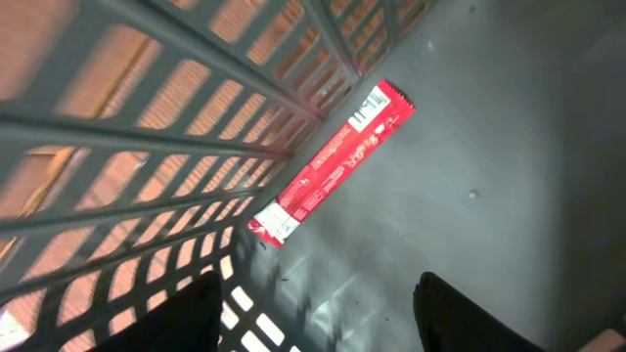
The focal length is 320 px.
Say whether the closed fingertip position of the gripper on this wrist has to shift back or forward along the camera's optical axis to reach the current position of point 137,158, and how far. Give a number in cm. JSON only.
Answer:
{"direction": "forward", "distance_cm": 2.0}

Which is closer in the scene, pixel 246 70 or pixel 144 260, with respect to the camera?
pixel 246 70

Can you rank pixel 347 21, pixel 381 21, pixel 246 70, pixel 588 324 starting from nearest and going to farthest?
pixel 246 70 → pixel 347 21 → pixel 381 21 → pixel 588 324

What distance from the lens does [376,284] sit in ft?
0.816

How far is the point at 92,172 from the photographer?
0.337 ft

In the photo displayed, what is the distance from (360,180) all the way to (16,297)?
0.661 ft

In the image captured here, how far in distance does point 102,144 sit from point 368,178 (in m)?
0.184

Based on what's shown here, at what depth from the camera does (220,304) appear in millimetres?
99

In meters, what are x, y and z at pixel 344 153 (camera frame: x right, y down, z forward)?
(0.023, -0.018, 0.247)

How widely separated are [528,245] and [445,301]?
194 millimetres

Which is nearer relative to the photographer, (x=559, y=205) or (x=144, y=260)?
(x=144, y=260)

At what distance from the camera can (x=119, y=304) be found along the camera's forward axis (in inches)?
6.71

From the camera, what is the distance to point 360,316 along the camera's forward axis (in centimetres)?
25.4

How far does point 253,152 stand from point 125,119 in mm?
100

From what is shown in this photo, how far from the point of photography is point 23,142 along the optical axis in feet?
0.251

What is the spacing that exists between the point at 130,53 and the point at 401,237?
21.1 centimetres

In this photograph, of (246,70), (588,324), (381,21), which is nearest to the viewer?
(246,70)

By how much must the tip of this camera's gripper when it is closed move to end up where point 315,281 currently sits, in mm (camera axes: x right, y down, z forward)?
(1, 52, 166)

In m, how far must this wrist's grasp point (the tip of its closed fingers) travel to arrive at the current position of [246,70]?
0.086

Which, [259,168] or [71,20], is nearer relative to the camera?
[71,20]

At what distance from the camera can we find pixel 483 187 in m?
0.230

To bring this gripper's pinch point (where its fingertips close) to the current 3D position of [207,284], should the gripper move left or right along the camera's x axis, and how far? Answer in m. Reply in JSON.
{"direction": "left", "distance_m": 0.028}

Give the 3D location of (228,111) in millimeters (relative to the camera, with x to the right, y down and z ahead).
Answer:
(-38, -28, 140)

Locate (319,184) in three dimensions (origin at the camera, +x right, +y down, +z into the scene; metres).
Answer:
(0.003, 0.006, 0.253)

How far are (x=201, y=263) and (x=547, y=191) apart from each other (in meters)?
0.255

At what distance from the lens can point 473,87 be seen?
9.21 inches

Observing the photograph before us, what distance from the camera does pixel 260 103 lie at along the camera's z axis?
15.6 centimetres
